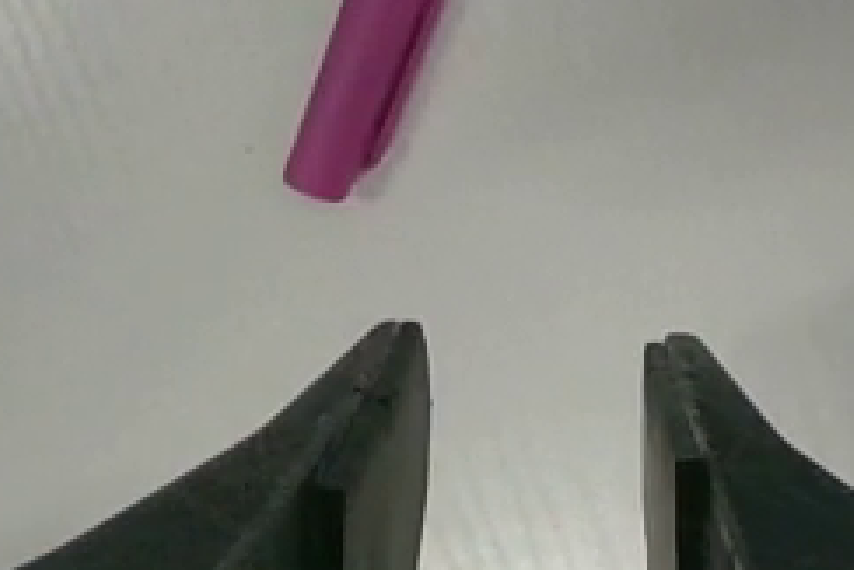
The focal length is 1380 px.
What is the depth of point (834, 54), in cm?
21.3
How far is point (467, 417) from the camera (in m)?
0.227
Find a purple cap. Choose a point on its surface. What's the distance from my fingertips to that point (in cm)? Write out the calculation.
Where the fingertips would meet: at (561, 348), depth ≈ 14.9 cm
Purple cap: at (390, 12), depth ≈ 21.2 cm
Forward = object depth - fingertip depth = 21.2 - 14.9 = 6.3 cm
Right of the fingertips ≈ -2.8 cm
Down from the fingertips ≈ -4.5 cm
Total distance = √(forward² + right² + down²) = √(6.3² + (-2.8)² + (-4.5)²) = 8.2 cm
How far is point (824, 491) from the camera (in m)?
0.097
